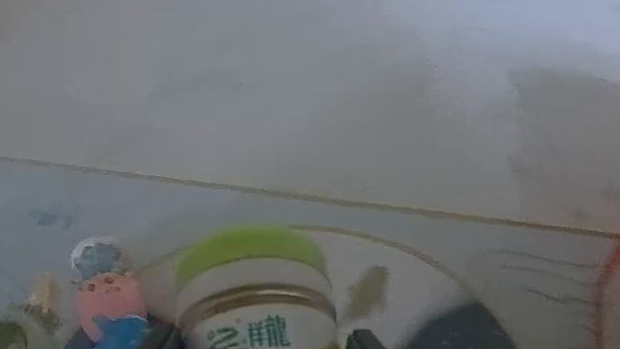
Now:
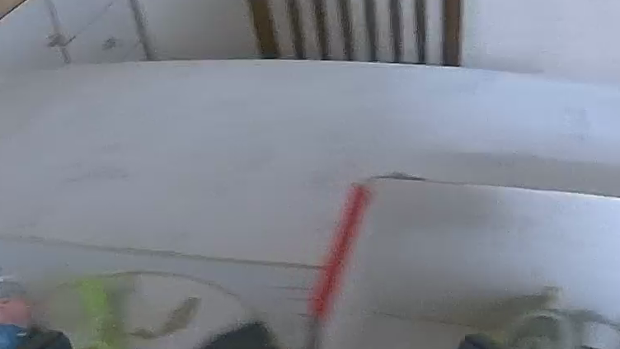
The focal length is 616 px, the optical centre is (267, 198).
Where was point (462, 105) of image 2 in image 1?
[619, 30]
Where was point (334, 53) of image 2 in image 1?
out of view
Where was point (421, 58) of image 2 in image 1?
out of view
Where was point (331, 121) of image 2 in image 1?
[483, 34]
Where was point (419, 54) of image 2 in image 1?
out of view
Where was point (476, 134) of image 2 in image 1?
out of view
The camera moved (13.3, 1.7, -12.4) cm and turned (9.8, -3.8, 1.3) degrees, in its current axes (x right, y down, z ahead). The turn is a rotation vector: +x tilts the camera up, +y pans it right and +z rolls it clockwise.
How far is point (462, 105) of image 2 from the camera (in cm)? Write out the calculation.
Same point in image 1: (619, 30)
Lens distortion: too large to triangulate
Depth by eye ≈ 55.6 cm
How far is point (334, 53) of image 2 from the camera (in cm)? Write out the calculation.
Same point in image 1: out of view, so can't triangulate
Depth by eye ≈ 131.9 cm
